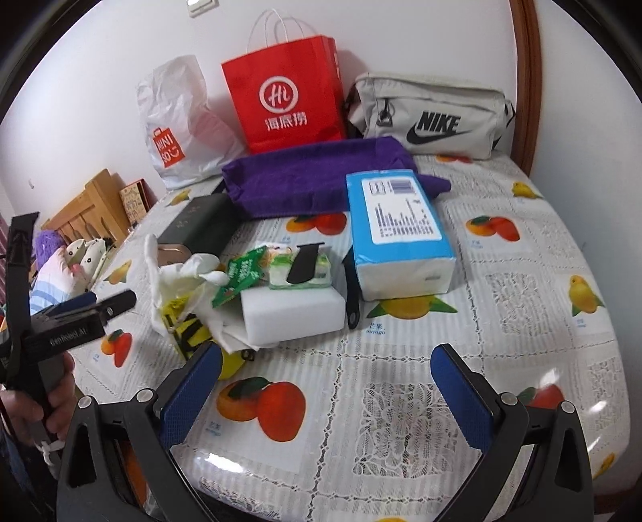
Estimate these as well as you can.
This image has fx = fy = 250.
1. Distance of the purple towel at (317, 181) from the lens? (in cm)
Approximately 41.2 cm
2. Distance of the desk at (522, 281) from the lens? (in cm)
Approximately 21.5 cm
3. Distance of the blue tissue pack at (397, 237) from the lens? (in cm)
Approximately 20.9 cm
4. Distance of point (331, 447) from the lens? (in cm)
Approximately 15.3 cm
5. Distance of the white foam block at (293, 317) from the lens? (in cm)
Approximately 18.9 cm
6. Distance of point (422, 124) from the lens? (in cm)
Approximately 39.6 cm
